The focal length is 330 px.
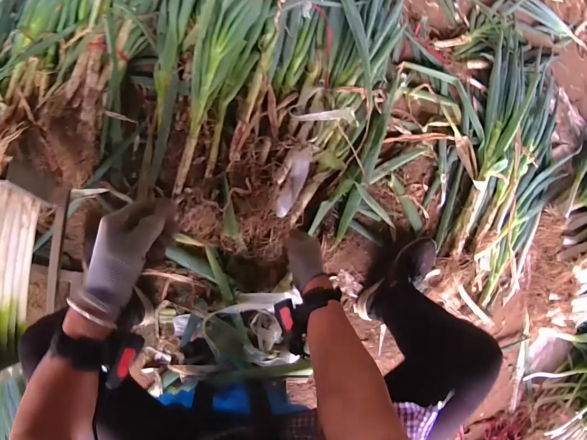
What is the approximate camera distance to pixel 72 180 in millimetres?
625

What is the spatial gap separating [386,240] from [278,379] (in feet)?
1.357

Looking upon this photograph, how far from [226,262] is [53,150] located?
0.487m

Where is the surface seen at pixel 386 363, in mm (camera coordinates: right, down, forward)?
(248, 358, 765)

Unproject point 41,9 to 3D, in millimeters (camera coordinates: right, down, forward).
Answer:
(-620, -545, 544)

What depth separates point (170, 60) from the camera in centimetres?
65.2

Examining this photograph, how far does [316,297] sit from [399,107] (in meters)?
0.601

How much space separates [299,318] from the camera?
0.466 metres

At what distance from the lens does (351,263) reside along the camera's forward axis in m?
0.779

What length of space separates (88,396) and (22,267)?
33.0 centimetres

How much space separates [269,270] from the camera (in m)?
0.743

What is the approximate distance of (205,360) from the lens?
67.6cm

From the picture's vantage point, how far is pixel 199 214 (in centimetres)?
66.6

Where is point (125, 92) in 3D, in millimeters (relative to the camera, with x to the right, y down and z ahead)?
(-401, -313, 698)

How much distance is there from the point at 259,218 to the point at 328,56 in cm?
43.1

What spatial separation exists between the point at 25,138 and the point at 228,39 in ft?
1.753

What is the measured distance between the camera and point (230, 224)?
675 millimetres

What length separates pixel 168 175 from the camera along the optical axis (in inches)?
26.58
